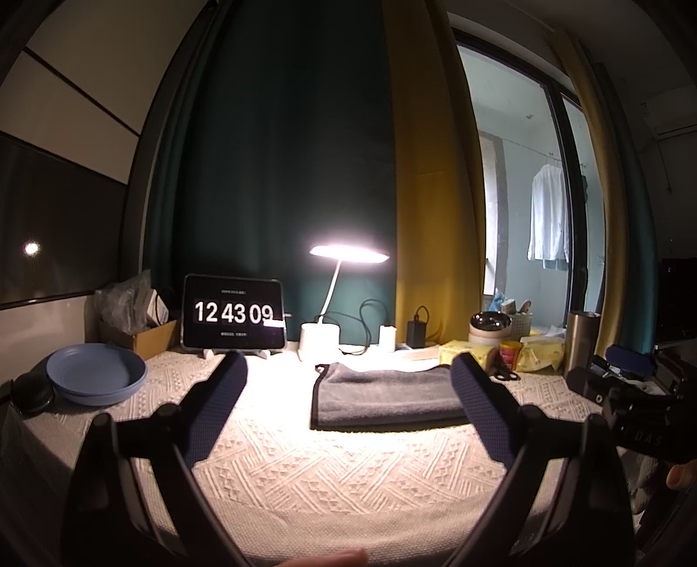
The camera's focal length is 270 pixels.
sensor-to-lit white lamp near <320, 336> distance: 62.5 centimeters
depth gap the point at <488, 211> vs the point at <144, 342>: 190.1 centimeters
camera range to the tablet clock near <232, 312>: 58.7 centimeters
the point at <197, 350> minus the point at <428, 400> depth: 12.6 centimeters
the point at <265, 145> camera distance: 62.8 centimeters
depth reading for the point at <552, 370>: 47.5 centimeters
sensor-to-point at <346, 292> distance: 68.2 centimeters
